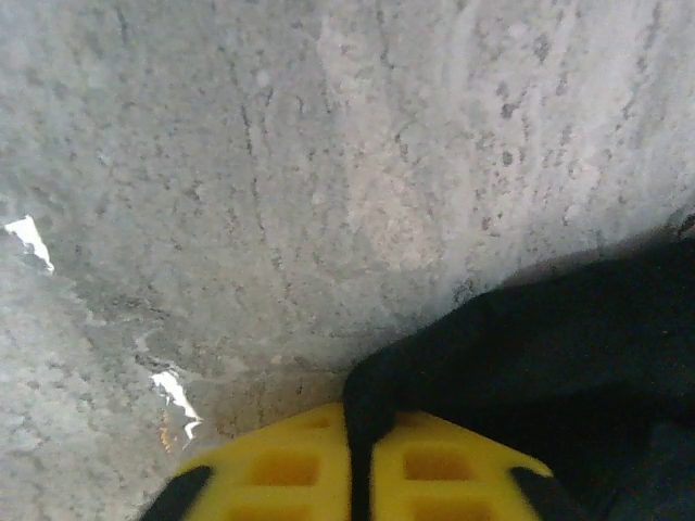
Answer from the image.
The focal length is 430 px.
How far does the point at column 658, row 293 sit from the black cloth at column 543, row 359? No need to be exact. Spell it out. Three centimetres
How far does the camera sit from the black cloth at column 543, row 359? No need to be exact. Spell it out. Nine centimetres
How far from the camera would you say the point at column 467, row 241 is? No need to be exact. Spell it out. Eight centimetres
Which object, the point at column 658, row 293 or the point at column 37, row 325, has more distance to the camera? The point at column 658, row 293
